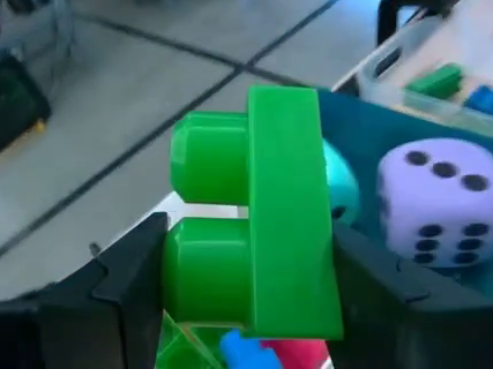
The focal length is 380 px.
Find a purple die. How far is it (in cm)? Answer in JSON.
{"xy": [447, 218], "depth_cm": 26.1}
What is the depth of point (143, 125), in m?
2.224
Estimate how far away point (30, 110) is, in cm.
257.4
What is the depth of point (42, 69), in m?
3.133
